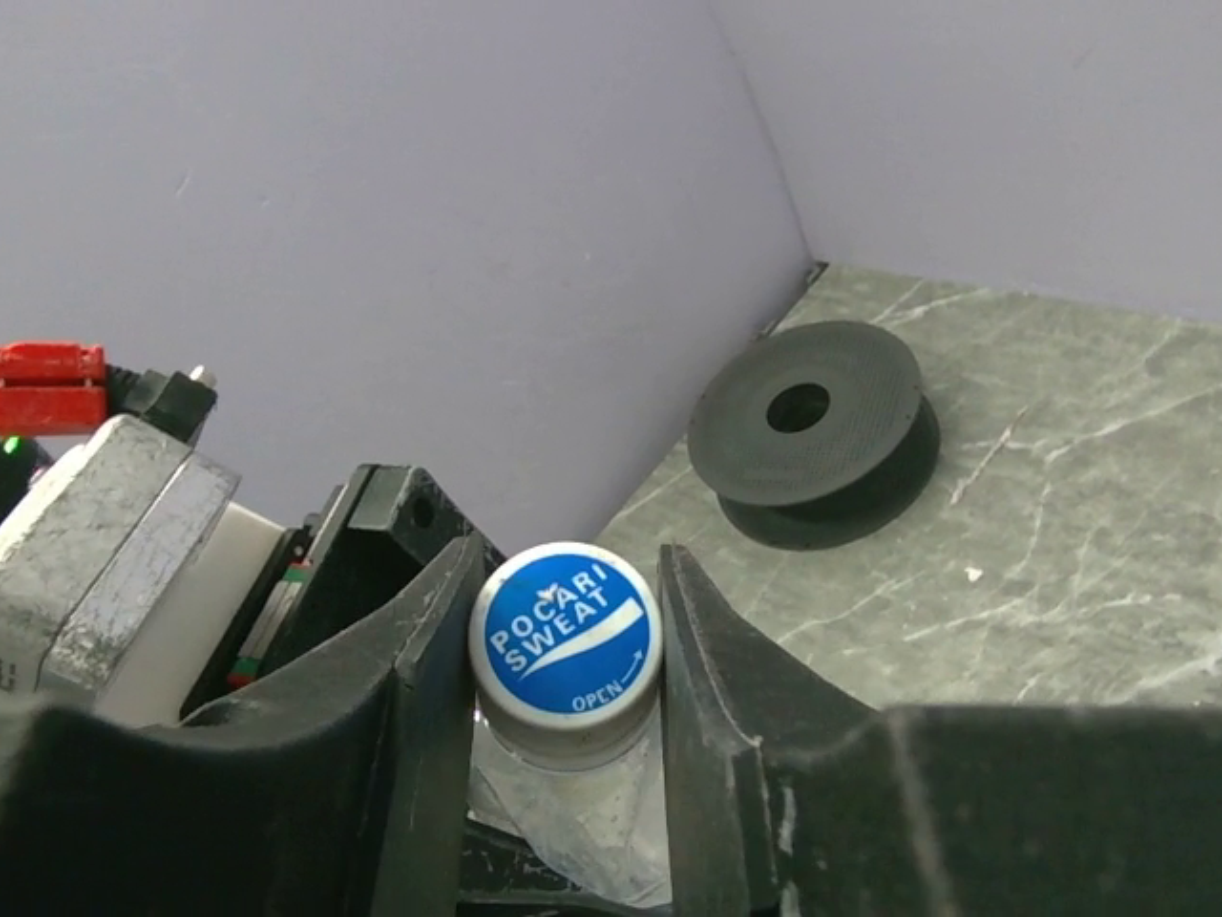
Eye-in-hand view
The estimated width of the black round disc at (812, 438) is 18 centimeters.
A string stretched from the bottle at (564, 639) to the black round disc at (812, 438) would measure 56 centimeters.
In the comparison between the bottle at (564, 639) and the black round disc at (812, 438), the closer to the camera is the bottle.
